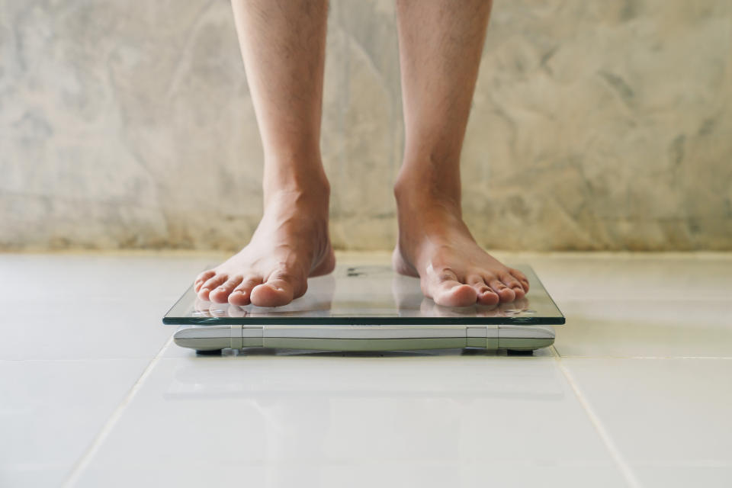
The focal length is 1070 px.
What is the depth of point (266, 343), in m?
0.831
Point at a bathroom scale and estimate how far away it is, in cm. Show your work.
Location: (367, 319)
Endpoints: (162, 319), (562, 316)
Size in pixels = √((562 − 162)² + (319 − 316)²) = 400 px
Real size ≈ 31.0 cm
Depth = focal length × real size ÷ size in pixels = 1070 × 31.0 ÷ 400 = 82.9 cm
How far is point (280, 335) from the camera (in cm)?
83.0
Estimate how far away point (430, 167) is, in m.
1.022
